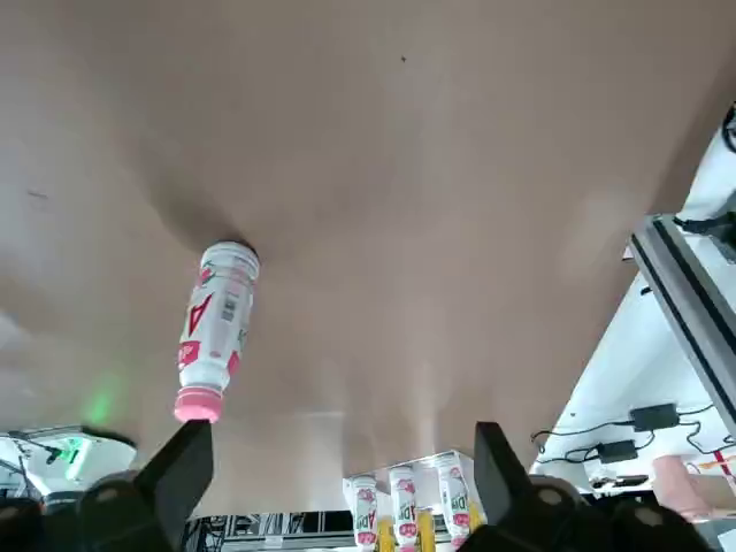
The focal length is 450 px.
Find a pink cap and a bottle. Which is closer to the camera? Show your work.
Pink cap: at (198, 403), depth ≈ 40.3 cm
Bottle: at (219, 313), depth ≈ 45.3 cm
Comparison: 40.3 < 45.3
Closer to the camera: pink cap
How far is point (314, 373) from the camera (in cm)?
76.1
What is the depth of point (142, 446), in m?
1.00
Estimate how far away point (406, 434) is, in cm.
97.7
